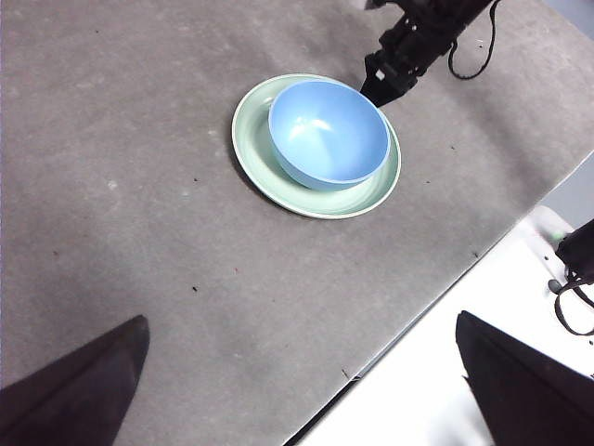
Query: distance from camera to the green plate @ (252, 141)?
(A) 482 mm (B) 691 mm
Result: A
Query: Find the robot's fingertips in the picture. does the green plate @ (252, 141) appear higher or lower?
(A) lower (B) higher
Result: B
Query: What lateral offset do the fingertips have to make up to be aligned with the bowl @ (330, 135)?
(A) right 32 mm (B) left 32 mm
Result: A
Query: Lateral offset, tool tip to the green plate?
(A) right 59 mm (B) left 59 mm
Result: B
